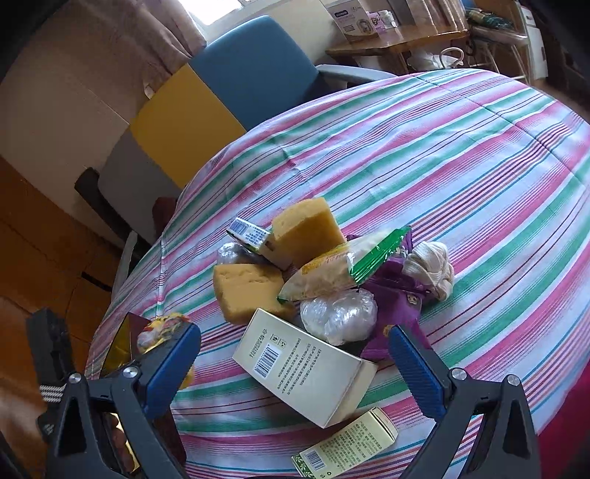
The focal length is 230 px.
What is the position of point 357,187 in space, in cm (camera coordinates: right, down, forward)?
(7.8, -8.5, 26.1)

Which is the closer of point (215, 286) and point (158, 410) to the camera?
point (158, 410)

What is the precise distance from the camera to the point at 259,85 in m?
0.668

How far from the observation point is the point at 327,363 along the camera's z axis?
0.424ft

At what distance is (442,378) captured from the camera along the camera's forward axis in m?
0.061

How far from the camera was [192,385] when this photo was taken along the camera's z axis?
0.788 feet

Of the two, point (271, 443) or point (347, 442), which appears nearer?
point (347, 442)

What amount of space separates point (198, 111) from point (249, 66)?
262 millimetres

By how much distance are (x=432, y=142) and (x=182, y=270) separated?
453mm

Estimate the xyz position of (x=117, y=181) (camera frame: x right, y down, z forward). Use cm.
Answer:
(-84.3, -36.6, 80.2)

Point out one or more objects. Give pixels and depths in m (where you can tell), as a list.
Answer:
- purple bag (394,290): 0.141 m
- snack packet (332,268): 0.147 m
- knotted white cloth (431,268): 0.129 m
- smaller green-labelled box (346,447): 0.107 m
- small blue-and-white carton (250,235): 0.237 m
- crumpled clear plastic ball (339,313)

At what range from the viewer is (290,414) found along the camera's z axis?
168 millimetres

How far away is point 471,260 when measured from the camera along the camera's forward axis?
0.150 m

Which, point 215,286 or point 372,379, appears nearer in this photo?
point 372,379

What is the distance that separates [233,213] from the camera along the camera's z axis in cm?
37.9

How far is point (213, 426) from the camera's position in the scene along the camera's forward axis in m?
0.195

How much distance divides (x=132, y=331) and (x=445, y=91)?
69.6 cm

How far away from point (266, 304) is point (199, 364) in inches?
5.92
